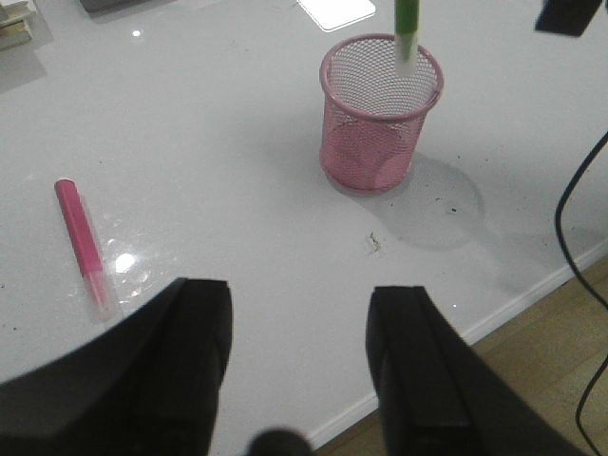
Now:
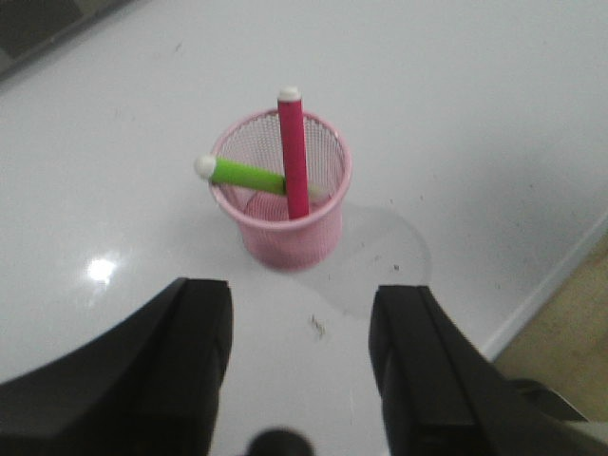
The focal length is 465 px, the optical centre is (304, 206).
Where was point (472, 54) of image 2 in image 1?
[550, 59]
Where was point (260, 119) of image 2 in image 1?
[368, 44]
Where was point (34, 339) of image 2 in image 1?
[125, 201]
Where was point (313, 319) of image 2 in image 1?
[372, 236]
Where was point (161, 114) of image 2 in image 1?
[266, 54]
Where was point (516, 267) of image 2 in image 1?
[565, 232]
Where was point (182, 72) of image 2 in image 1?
[290, 27]
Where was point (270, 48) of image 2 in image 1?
[370, 22]
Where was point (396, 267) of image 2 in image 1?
[454, 210]
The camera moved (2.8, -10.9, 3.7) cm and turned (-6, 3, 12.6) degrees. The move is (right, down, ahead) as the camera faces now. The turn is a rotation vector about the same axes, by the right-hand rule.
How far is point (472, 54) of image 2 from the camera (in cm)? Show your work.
Match in image 1: (550, 59)
Lens distortion: small
With the camera's turn undone = (550, 59) rotated by (6, -3, -12.6) degrees = (486, -41)
Parallax in y = -41 − 54 = -95 px
Pixels from centre = -41 − 206 = -247 px
Depth = (focal length × move down − pixels from centre × move ahead) / parallax = (465 × (-10.9) − (-247) × 3.7) / (-95) = (-5068.5 − (-913.9)) / (-95) = -4154.6 / (-95) = 43.7 cm
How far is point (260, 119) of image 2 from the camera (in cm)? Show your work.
Match in image 1: (368, 44)
Lens distortion: small
With the camera's turn undone = (368, 44) rotated by (6, -3, -12.6) degrees = (302, -20)
Parallax in y = -20 − 119 = -139 px
Pixels from centre = -20 − 206 = -226 px
Depth = (focal length × move down − pixels from centre × move ahead) / parallax = (465 × (-10.9) − (-226) × 3.7) / (-139) = (-5068.5 − (-836.2)) / (-139) = -4232.3 / (-139) = 30.4 cm
